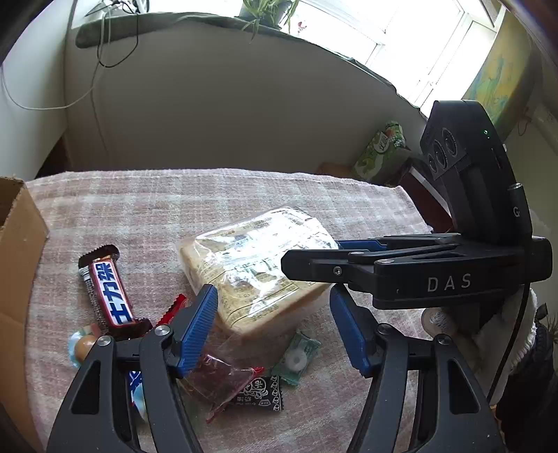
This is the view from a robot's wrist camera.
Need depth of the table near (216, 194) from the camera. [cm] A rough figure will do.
22
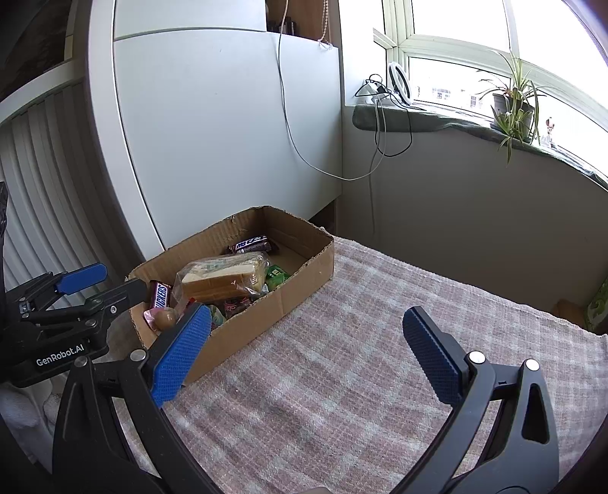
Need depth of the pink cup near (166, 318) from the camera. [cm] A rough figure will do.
24
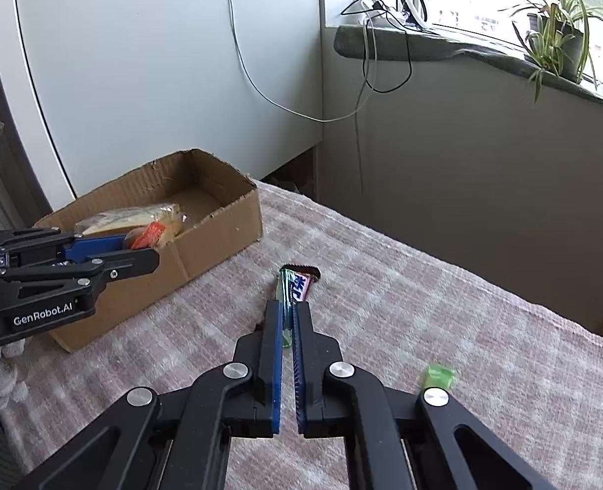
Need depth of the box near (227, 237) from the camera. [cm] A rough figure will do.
30
